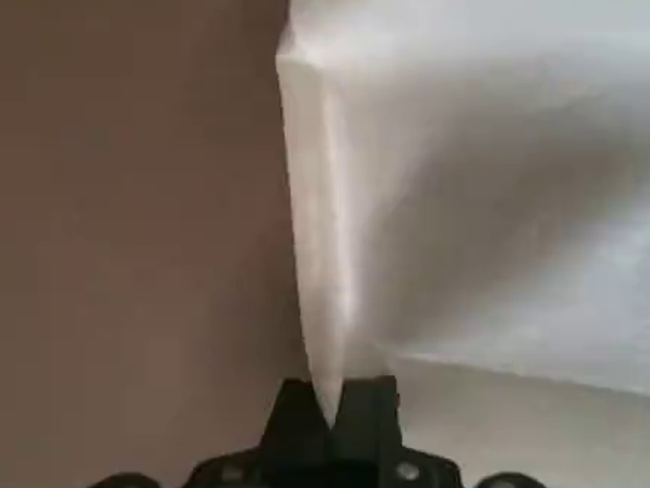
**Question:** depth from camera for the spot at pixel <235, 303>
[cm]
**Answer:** 18.0

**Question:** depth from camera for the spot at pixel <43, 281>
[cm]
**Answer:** 19.8

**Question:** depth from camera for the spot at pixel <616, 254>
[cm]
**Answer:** 14.6

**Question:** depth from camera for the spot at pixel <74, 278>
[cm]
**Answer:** 19.3

